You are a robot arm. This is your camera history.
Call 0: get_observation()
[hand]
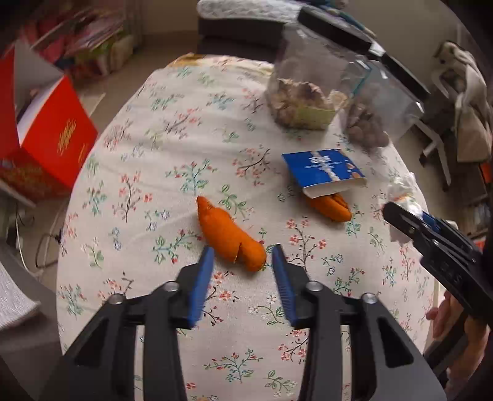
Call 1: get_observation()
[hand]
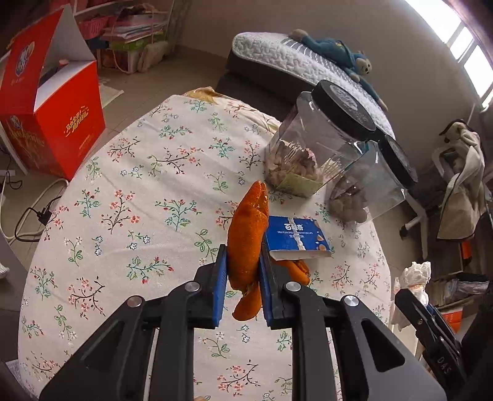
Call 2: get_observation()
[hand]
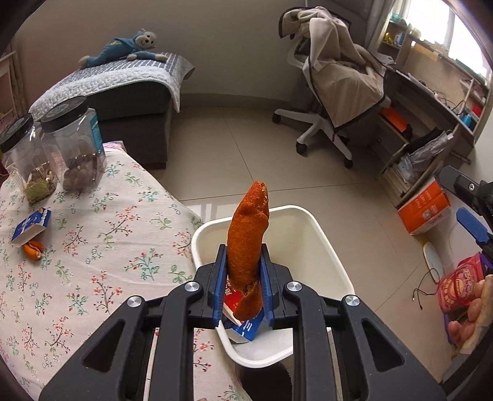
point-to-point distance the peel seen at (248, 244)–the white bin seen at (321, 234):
0.254 m
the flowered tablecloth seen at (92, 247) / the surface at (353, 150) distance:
1.487 m
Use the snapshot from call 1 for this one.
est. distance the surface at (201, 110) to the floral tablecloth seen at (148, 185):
0.174 m
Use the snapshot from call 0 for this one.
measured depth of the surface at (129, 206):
0.184 m
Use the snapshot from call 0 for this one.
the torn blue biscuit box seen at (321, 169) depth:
0.197 m
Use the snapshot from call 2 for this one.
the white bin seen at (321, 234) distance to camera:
0.315 m
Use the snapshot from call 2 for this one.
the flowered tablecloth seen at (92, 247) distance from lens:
0.215 m
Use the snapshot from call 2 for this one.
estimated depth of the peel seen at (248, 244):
0.103 m
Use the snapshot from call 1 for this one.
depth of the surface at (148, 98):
0.657 m
